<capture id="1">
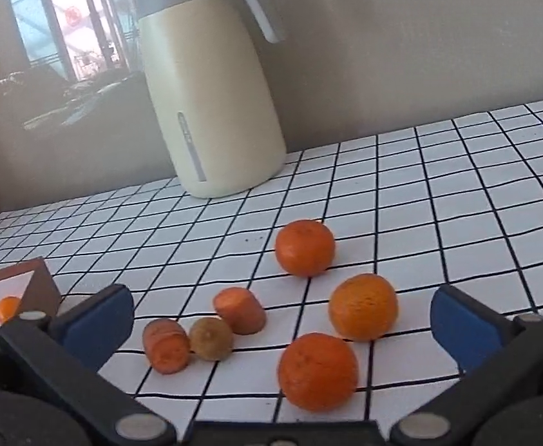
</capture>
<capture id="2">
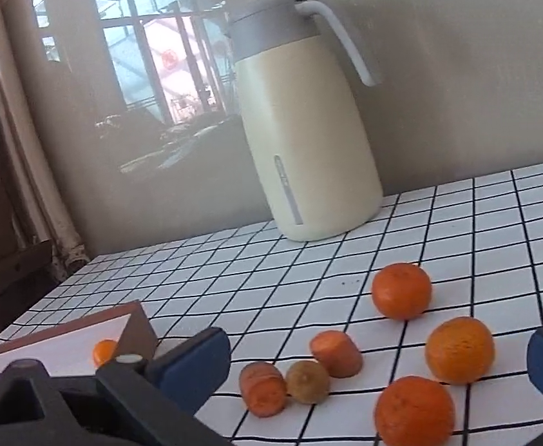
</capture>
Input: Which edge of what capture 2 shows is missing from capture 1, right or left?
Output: left
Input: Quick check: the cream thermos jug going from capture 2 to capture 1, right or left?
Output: left
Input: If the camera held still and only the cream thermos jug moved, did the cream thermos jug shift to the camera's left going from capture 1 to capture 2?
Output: no
